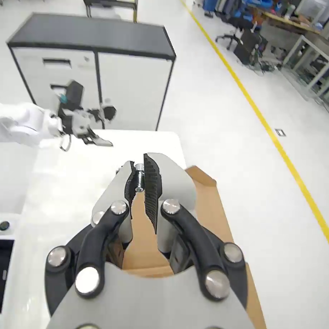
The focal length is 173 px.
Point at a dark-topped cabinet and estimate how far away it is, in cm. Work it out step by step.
Location: (92, 68)
Endpoints: (12, 58), (169, 81)
Size in the image = sqrt((169 - 12)^2 + (81 - 58)^2) = 159 px
Actual size: about 73.1 cm
Depth = focal length * actual size / size in the image = 173 * 73.1 / 159 = 79.5 cm
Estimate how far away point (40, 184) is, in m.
0.59
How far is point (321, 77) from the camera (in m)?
2.76
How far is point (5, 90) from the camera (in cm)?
172.2
